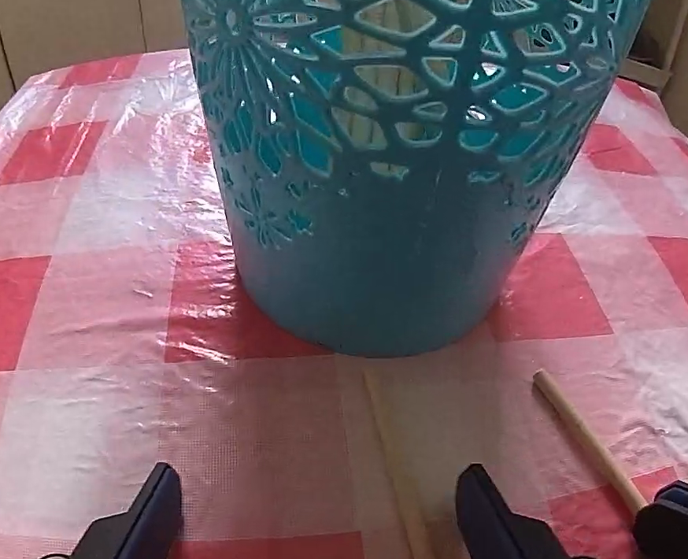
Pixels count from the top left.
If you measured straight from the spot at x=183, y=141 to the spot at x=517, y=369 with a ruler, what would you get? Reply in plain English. roughly 197 millimeters
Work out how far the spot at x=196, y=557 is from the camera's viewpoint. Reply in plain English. Approximately 108 millimeters.
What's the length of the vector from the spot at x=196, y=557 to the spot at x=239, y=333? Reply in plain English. Just about 76 millimeters.
